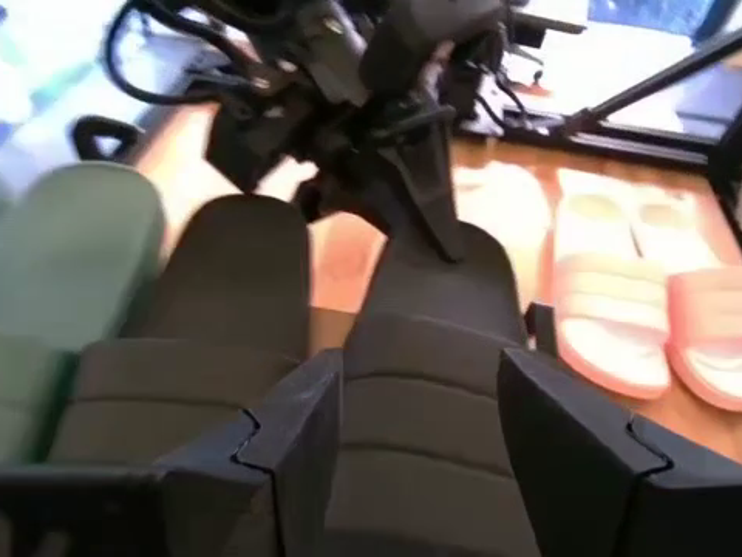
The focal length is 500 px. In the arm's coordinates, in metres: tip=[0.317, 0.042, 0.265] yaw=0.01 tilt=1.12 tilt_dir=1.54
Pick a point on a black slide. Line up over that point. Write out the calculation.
Black slide: pixel (424, 454)
Going straight down, the gripper lands at: (393, 485)
Offset right in the image: about 0.010 m
Offset up in the image: about 0.011 m
Image right, in the arm's axes = (cos(yaw), sin(yaw)) = (cos(0.01), sin(0.01)) = (1.000, 0.010)
Image up, in the arm's axes = (-sin(yaw), cos(yaw)) = (-0.010, 1.000)
Move = offset right * image right + offset up * image up = 0.010 * (1.000, 0.010) + 0.011 * (-0.010, 1.000) = (0.010, 0.011) m
Target = tip + move = (0.317, 0.042) + (0.010, 0.011) = (0.327, 0.053) m
Length of the move = sqrt(0.010^2 + 0.011^2) = 0.015 m
Already lined up (within 0.02 m)? 0.015 < 0.02, so yes
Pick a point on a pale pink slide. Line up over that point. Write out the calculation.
Pale pink slide: pixel (609, 285)
Going straight down, the gripper lands at: (393, 485)
Offset right in the image: about 0.212 m
Offset up in the image: about 0.245 m
Image right, in the arm's axes = (cos(yaw), sin(yaw)) = (cos(0.01), sin(0.01)) = (1.000, 0.010)
Image up, in the arm's axes = (-sin(yaw), cos(yaw)) = (-0.010, 1.000)
Move = offset right * image right + offset up * image up = 0.212 * (1.000, 0.010) + 0.245 * (-0.010, 1.000) = (0.210, 0.247) m
Target = tip + move = (0.317, 0.042) + (0.210, 0.247) = (0.527, 0.289) m
Length of the move = sqrt(0.210^2 + 0.247^2) = 0.324 m
Already lined up (within 0.02 m)? 0.324 >= 0.02, so no
